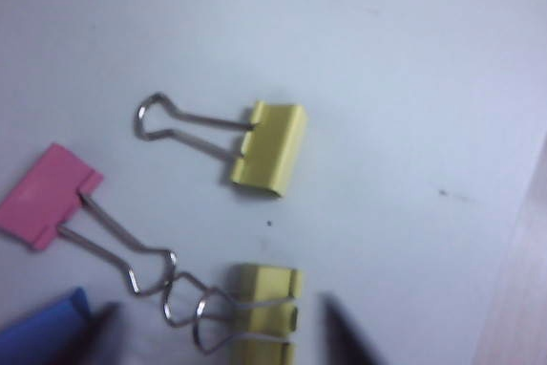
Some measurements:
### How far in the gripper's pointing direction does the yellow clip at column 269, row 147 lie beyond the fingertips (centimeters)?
The yellow clip at column 269, row 147 lies ahead of the gripper tips, along the gripper axis, by 4.1 cm.

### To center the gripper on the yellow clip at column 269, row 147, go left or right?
The yellow clip at column 269, row 147 is positioned to the gripper's right.

